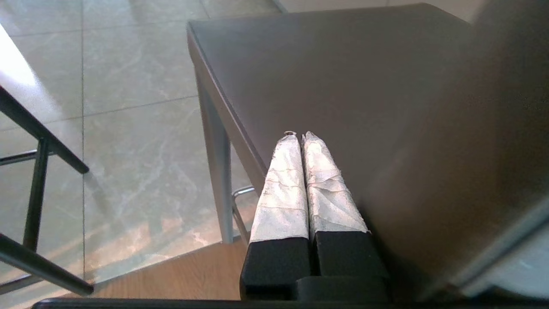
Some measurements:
[request] At what distance from the camera does the spot at pixel (75, 275) appear?
[a] 95.3 inches
[b] 48.0 inches
[c] 24.2 inches
[reply] c
[request] Of the spot at pixel (195, 219) and the spot at pixel (44, 29), is the latter farther from the camera?
[a] Yes
[b] No
[reply] a
[request] depth of the spot at pixel (152, 227)
[a] 54.8 inches
[b] 30.4 inches
[c] 16.8 inches
[reply] b
[request] Calculate the distance from the spot at pixel (281, 182) to the spot at pixel (44, 29).
[a] 67.0 inches
[b] 44.4 inches
[reply] a
[request] Figure out whether the spot at pixel (65, 91) or the spot at pixel (281, 182) is nearer the camera.
[a] the spot at pixel (65, 91)
[b] the spot at pixel (281, 182)
[reply] b
[request] What is the direct line distance between the spot at pixel (75, 275) and the spot at pixel (152, 227)?
[a] 68.5 inches
[b] 7.9 inches
[c] 16.3 inches
[d] 33.4 inches
[reply] b
